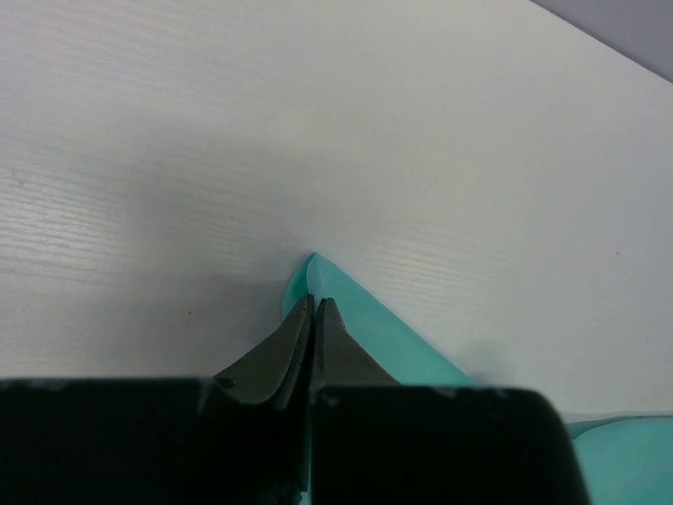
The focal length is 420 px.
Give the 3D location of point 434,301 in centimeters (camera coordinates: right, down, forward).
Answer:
(4.8, 2.1, 19.7)

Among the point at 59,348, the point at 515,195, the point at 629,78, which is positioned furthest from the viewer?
the point at 629,78

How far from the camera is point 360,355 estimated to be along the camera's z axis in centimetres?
9.2

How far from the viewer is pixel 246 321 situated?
161mm

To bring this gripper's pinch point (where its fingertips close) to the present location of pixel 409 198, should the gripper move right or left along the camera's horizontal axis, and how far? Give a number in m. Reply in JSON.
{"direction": "right", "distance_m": 0.039}

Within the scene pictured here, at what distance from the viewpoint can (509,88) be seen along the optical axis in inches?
8.05

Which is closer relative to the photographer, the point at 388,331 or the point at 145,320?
the point at 145,320

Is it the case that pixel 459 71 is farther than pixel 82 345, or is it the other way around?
pixel 459 71

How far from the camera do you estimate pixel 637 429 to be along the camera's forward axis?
0.868 feet

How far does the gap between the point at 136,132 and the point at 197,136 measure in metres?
0.020

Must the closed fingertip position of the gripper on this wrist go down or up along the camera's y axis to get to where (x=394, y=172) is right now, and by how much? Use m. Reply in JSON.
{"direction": "up", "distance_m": 0.055}

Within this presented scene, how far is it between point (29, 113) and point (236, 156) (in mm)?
65

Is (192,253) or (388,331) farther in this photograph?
(388,331)

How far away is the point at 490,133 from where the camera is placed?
0.202m

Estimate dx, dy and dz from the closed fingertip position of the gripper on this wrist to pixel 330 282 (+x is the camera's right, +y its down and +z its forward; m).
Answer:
(0.004, -0.007, 0.022)

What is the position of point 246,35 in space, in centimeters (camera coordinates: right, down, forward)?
(-3.3, -8.3, 15.3)

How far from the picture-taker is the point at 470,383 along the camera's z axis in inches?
8.13

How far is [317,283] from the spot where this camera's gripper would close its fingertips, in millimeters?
21

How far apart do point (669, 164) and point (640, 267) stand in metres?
0.069

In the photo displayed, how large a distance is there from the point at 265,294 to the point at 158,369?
1.87 inches

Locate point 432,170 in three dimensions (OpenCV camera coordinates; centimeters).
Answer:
(4.5, -4.0, 19.0)

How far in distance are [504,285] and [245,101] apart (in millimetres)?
153

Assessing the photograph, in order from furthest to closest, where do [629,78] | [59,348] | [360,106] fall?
[629,78]
[360,106]
[59,348]

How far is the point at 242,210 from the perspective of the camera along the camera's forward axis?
0.516ft

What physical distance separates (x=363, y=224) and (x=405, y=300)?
41mm

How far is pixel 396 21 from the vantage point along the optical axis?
177 mm

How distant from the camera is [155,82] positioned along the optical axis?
0.466 feet
